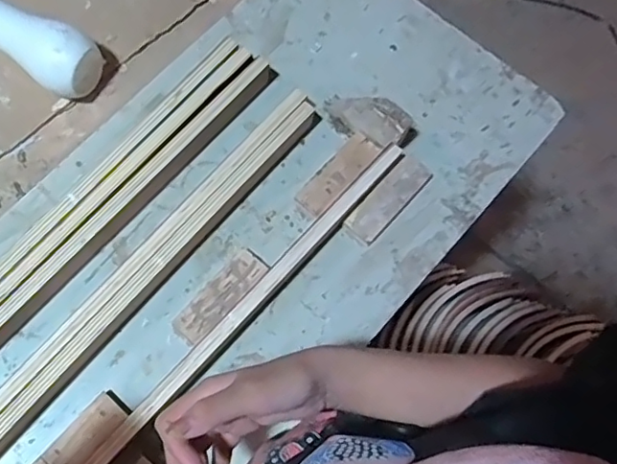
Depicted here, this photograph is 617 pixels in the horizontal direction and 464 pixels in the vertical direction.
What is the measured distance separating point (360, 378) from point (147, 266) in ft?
0.761

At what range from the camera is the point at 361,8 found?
0.687 m

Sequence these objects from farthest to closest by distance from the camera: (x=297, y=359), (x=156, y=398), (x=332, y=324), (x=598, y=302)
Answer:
(x=598, y=302) > (x=332, y=324) > (x=156, y=398) > (x=297, y=359)

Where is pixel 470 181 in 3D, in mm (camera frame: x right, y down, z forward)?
(164, -49, 632)

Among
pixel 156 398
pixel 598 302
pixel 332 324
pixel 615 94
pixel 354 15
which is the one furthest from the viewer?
pixel 615 94

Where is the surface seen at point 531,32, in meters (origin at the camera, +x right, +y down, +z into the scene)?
(0.635, -0.572, 1.869)

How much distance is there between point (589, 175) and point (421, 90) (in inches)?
47.37

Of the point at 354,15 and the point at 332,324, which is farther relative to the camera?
the point at 354,15

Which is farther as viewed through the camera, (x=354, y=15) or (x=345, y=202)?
(x=354, y=15)

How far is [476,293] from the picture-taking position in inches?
36.21

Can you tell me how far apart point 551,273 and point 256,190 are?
1.207 m

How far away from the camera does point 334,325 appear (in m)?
0.552

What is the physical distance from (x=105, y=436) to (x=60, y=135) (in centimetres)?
32.7

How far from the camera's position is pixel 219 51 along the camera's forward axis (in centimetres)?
61.5

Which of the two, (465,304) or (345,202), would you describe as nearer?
(345,202)

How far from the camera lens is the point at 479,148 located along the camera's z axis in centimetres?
65.1

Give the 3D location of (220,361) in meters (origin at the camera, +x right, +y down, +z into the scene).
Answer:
(-0.080, 0.119, 0.512)

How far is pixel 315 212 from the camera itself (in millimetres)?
580

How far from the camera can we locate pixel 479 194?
62.8 centimetres

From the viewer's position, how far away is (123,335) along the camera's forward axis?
0.514 meters

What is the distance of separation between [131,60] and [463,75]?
366mm

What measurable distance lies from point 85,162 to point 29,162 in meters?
0.070

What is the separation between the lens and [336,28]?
2.211ft
